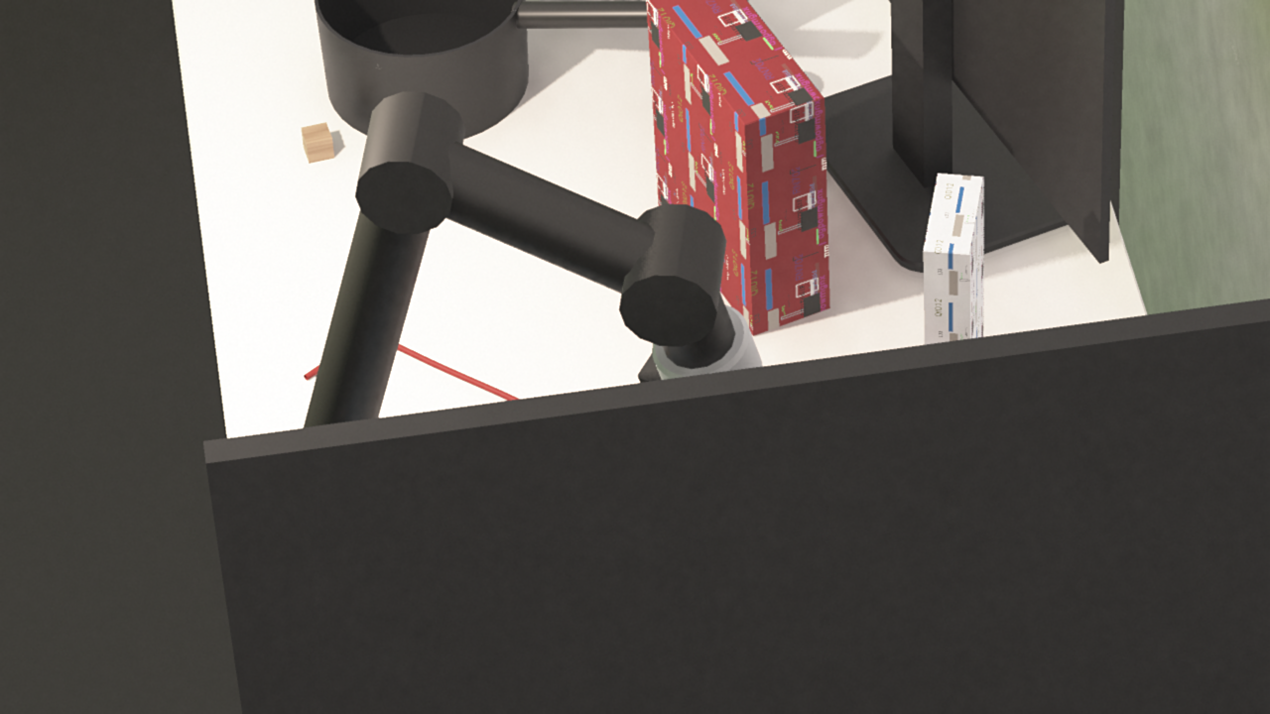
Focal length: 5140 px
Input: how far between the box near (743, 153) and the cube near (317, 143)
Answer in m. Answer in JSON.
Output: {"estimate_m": 0.44}
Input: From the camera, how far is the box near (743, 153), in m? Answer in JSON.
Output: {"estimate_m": 3.82}
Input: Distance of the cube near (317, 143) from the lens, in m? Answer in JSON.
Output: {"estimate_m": 4.11}
